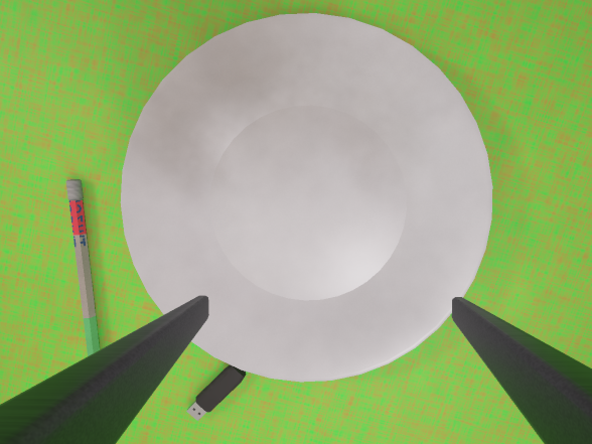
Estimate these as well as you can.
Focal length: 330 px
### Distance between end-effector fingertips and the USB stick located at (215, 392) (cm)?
16.8 cm

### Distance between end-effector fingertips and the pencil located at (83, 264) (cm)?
19.9 cm

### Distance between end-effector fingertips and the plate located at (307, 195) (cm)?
10.6 cm

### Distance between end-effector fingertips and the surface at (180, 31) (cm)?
20.8 cm

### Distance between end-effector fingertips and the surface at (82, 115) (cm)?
22.2 cm

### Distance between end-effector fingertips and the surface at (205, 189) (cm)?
13.6 cm

